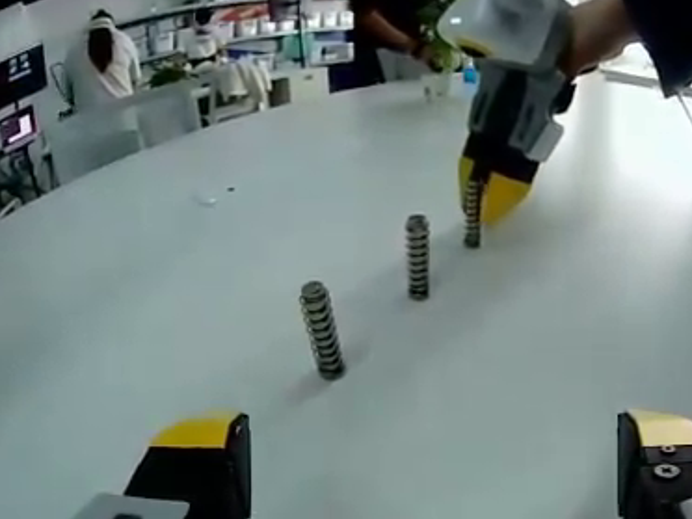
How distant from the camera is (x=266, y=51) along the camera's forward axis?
3826 mm

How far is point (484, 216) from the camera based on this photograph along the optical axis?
0.282 meters

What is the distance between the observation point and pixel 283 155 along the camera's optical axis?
633mm

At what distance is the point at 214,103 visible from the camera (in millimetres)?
2337

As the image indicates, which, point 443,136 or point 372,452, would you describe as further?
point 443,136

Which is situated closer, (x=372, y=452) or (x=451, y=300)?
(x=372, y=452)

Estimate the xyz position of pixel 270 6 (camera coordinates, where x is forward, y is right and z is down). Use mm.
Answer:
(2956, -779, -2227)

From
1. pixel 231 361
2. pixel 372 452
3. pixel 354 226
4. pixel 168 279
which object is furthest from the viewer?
pixel 354 226

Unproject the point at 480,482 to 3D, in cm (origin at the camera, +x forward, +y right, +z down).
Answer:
(14.4, 5.4, 9.9)

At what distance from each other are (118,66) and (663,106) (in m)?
2.362

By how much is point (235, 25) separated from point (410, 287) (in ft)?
14.618

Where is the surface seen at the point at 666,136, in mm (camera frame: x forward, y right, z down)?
(587, 659, -260)

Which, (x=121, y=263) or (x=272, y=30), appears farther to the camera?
(x=272, y=30)

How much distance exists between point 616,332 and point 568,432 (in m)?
0.089

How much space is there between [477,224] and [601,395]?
0.173 m

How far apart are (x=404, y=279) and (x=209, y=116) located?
8.169ft

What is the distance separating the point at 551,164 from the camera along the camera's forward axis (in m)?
0.472

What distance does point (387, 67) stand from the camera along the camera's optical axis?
1.341m

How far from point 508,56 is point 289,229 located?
0.837 feet

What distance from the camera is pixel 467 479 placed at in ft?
0.484

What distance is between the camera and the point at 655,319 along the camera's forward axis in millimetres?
200

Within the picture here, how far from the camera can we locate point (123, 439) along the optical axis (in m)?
0.183

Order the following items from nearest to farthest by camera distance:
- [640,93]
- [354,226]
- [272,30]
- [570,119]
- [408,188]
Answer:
[354,226], [408,188], [570,119], [640,93], [272,30]
